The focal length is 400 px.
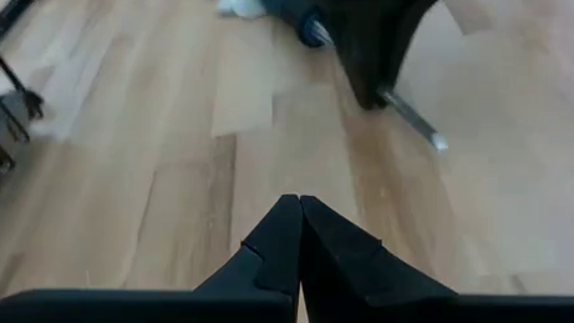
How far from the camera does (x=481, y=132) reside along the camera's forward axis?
0.222m

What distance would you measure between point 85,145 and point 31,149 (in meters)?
0.056

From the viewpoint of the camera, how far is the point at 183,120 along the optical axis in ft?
0.955

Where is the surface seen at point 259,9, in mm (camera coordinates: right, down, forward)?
(-25, -138, 359)

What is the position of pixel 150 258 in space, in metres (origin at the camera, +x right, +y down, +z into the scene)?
(-0.076, 0.054, 0.221)

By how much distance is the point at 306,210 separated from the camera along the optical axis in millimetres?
94

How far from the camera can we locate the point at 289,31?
33.1cm

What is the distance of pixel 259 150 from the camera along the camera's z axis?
0.254 metres

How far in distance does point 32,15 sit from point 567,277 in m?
0.627

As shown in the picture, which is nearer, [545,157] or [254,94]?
[545,157]

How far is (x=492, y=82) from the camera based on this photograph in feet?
0.794

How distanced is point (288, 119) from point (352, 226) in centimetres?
18.5

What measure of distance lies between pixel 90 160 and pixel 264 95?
0.450 feet

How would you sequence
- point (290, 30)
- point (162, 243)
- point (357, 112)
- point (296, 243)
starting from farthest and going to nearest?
point (290, 30)
point (357, 112)
point (162, 243)
point (296, 243)

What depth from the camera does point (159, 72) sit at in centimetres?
34.2

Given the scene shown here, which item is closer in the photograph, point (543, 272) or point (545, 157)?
point (543, 272)

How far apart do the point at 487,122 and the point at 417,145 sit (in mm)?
39

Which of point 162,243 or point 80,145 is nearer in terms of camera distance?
point 162,243

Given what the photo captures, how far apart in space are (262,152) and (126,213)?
0.304ft

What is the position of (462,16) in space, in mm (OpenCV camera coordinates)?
(124, -103, 288)

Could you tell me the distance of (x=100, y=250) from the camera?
23.4 centimetres

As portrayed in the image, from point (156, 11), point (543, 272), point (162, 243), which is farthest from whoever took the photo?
point (156, 11)

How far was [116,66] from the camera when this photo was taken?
14.48 inches
